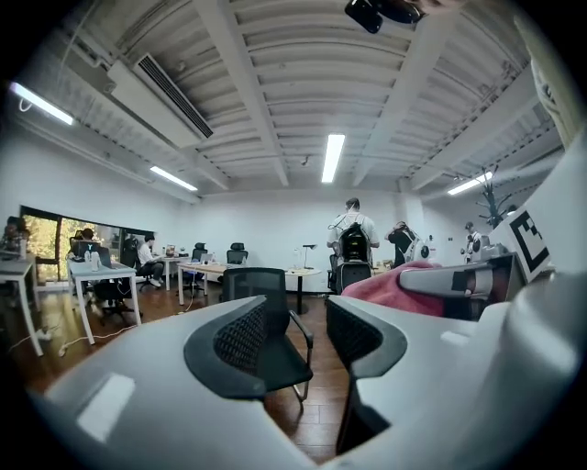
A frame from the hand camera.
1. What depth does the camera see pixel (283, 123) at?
1.75 m.
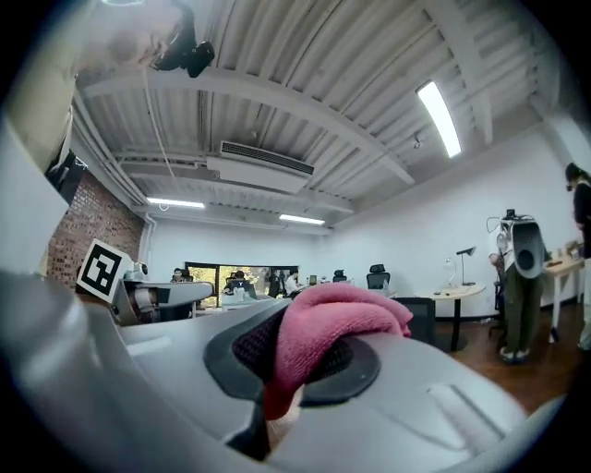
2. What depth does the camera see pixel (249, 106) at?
1.23 m.
